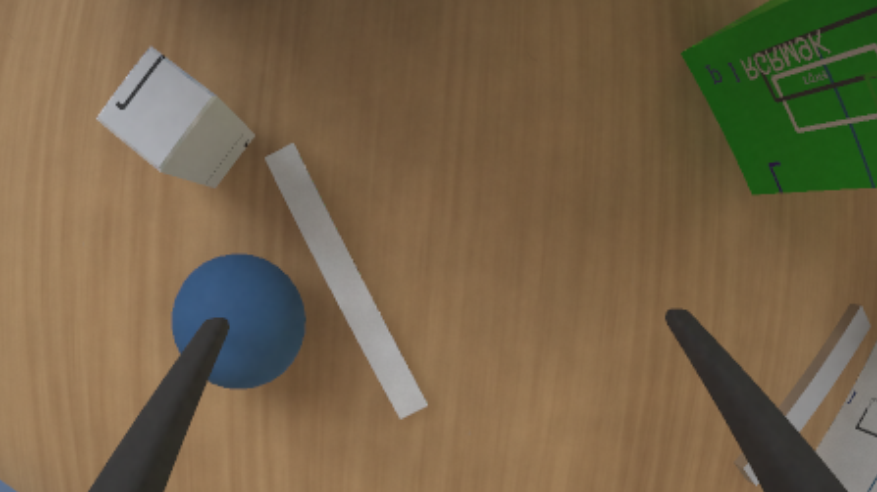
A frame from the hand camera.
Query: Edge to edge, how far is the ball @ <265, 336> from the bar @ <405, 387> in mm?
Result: 12mm.
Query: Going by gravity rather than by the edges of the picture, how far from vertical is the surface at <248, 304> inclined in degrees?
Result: 60 degrees.
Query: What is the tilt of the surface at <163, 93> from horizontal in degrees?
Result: 0 degrees.
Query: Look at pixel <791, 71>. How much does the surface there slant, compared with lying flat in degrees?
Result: 90 degrees.
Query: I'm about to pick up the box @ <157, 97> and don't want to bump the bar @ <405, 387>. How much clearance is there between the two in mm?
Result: 8mm.
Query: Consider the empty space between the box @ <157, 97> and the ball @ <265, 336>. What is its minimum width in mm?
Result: 22mm.
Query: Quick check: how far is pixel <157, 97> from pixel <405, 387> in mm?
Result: 117mm.
